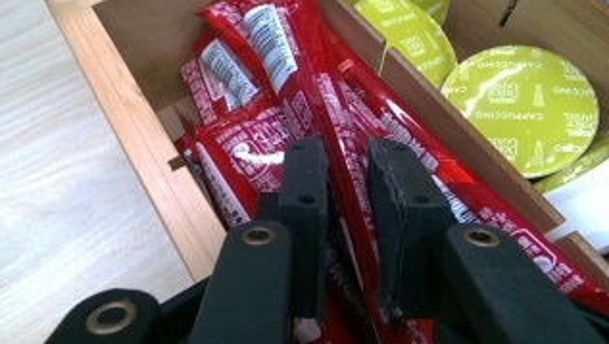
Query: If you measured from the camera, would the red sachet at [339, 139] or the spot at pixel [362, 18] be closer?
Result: The red sachet at [339, 139]
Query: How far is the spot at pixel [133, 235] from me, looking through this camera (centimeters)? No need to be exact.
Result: About 18 cm
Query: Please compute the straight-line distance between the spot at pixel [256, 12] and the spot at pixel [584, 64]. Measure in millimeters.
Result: About 117 mm
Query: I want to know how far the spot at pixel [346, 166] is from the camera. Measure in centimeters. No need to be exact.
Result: About 9 cm
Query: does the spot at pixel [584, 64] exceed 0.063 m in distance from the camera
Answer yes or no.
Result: Yes
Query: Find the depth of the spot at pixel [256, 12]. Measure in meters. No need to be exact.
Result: About 0.14 m
